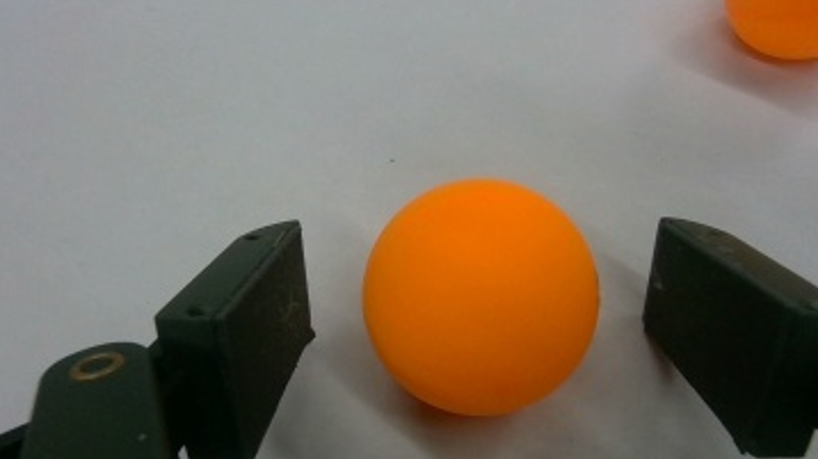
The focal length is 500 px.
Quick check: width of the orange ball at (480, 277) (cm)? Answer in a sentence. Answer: Width-wise, the orange ball at (480, 277) comes in at 3.7 centimetres.
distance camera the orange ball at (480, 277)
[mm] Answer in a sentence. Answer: The distance between the lens and the orange ball at (480, 277) is 73 millimetres.
